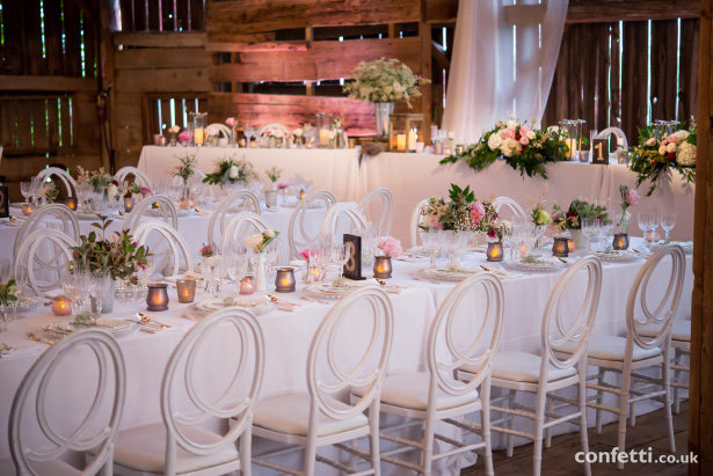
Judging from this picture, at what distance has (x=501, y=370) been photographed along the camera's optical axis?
4023 millimetres

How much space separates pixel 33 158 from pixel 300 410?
10.9 m

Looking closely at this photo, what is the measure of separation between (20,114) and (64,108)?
67 centimetres

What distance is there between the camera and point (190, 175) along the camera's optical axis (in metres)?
7.08

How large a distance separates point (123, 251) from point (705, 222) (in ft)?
6.85

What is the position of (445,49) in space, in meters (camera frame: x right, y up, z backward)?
(0.98, 2.07, -10.19)

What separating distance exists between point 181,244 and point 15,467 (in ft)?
6.86

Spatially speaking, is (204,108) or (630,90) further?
(204,108)

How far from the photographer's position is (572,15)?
888 cm

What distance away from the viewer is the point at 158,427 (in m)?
3.30

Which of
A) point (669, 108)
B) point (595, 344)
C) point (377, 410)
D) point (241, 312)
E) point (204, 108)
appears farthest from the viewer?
point (204, 108)

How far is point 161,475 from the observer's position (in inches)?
118

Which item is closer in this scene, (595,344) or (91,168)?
(595,344)

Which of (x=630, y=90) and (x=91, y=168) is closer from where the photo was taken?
(x=630, y=90)

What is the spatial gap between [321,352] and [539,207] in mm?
1863

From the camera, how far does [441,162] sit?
785 cm

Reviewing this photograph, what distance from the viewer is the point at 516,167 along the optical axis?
23.8 ft

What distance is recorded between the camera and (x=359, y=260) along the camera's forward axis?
4.31 meters

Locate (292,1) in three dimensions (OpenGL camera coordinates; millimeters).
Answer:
(-735, 2728, -10734)

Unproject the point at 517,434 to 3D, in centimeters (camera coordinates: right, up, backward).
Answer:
(70, -86, -405)

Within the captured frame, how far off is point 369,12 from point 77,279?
23.7 feet

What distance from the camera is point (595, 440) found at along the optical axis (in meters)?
4.68

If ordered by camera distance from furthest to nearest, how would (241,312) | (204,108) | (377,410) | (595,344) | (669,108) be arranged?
(204,108)
(669,108)
(595,344)
(377,410)
(241,312)
